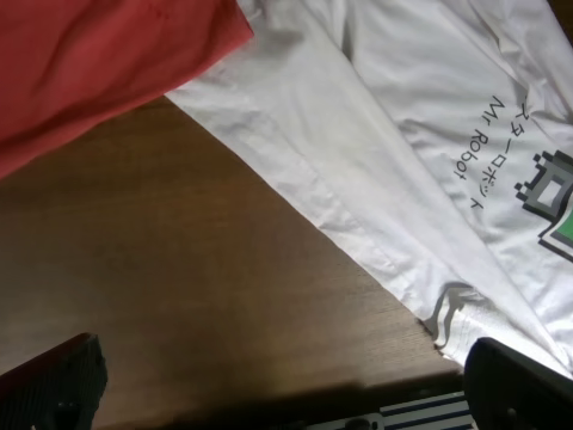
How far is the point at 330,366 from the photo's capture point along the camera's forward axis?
1.316ft

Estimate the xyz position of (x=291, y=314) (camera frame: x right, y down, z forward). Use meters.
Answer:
(0.005, 0.098, 0.380)

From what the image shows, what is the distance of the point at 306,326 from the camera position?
385 mm

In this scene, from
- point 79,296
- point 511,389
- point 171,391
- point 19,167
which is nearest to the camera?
point 511,389

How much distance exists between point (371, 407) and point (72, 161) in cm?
38.5

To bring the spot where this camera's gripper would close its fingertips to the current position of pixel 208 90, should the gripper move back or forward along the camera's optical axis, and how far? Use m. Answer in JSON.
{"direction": "forward", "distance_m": 0.218}

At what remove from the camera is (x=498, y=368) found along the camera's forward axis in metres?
0.08

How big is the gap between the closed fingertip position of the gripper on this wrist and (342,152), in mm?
264

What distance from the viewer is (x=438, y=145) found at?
346 millimetres

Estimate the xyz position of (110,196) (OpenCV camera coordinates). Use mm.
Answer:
(-152, -16, 331)

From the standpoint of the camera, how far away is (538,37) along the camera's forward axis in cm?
32.2

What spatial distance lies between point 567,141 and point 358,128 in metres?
0.19

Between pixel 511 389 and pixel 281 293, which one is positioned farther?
pixel 281 293

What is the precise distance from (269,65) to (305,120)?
53 millimetres

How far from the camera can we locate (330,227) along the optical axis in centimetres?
35.8

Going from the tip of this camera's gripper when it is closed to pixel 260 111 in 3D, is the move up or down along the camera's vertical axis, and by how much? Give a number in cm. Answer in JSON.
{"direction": "up", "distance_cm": 12.0}

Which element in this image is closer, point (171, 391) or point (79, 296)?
point (79, 296)

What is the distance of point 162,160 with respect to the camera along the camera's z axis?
32.7 cm

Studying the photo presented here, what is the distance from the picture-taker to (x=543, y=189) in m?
0.36

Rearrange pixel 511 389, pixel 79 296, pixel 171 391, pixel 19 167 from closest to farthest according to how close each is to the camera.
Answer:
pixel 511 389, pixel 19 167, pixel 79 296, pixel 171 391

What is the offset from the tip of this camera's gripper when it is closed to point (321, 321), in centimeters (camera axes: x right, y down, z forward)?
(3.6, 7.2, 29.1)

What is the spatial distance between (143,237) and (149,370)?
141mm

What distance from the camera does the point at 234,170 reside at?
33.5 cm

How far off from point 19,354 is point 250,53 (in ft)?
1.15

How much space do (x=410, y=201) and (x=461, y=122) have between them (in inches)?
3.22

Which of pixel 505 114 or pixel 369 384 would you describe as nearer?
pixel 505 114

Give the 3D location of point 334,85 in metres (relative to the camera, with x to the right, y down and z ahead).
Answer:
(0.040, -0.107, 0.320)
